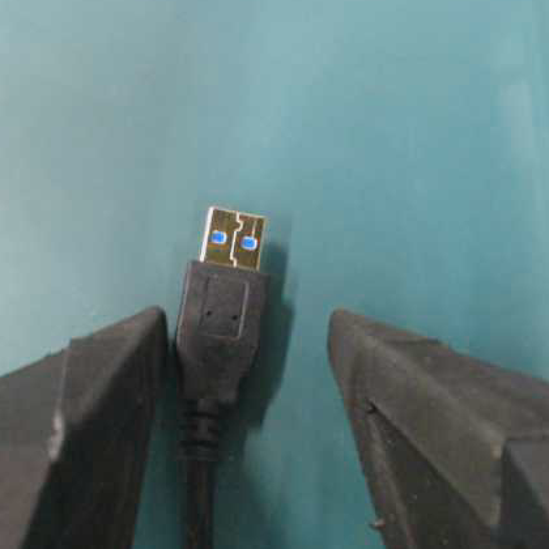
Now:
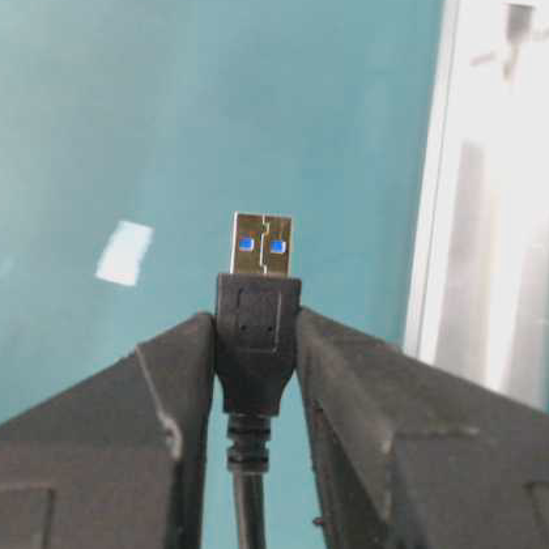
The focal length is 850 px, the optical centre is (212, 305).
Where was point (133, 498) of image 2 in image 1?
on the gripper
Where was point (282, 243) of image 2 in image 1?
moved
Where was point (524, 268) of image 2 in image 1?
out of view
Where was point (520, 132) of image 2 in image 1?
out of view
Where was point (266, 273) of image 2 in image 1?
moved
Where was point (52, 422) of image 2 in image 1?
on the gripper
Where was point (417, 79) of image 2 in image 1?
out of view
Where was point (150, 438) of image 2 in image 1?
on the gripper
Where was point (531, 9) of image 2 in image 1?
out of view
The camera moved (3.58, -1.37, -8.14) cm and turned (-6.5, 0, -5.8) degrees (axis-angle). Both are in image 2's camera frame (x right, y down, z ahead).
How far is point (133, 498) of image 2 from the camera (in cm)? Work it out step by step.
Same point in image 1: it moves with the camera, so can't triangulate
Depth by eye ≈ 8.1 cm
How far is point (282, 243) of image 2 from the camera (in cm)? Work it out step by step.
Same point in image 1: it moved, so can't triangulate
Depth by eye ≈ 14.6 cm
